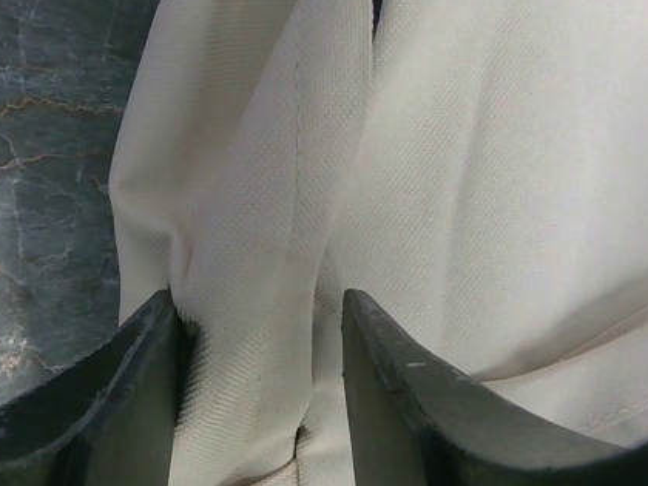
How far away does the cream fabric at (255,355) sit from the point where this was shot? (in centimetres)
It's roughly 14.5 centimetres from the lens.

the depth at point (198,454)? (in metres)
0.149 metres.

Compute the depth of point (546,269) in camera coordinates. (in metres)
0.193 metres.

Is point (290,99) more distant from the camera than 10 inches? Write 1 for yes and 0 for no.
0

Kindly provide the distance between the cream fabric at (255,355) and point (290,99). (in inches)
Looks like 2.2 inches.

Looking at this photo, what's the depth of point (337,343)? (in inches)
About 6.7 inches from the camera.

